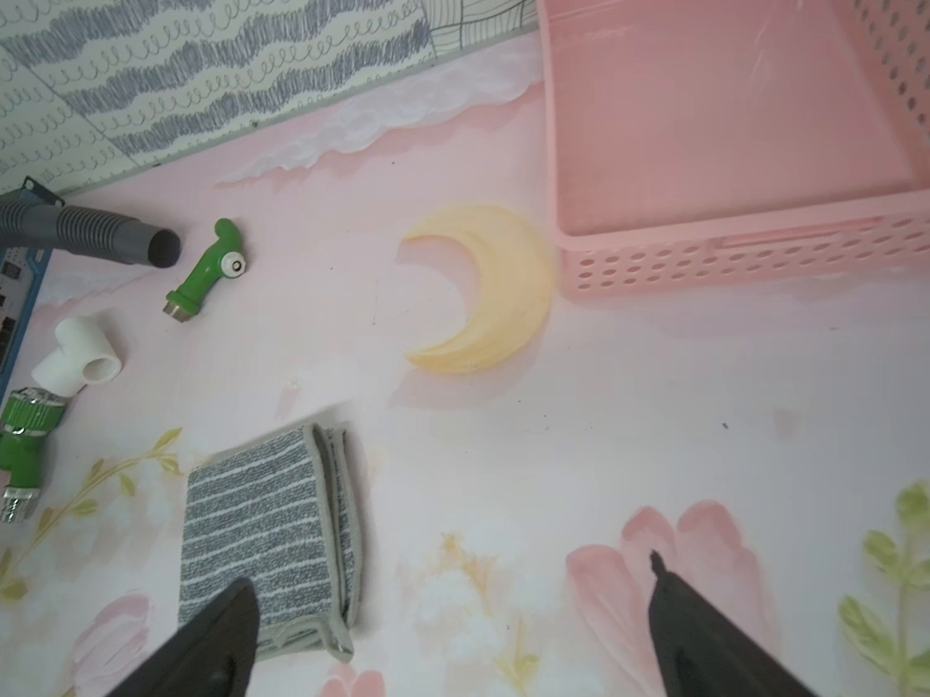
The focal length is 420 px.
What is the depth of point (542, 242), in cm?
34.9
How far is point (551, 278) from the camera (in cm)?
33.4
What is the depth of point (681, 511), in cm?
25.4
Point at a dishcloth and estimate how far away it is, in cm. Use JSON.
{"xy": [272, 526], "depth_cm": 31.2}
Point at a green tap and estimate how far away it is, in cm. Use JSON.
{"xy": [223, 261], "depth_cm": 41.3}
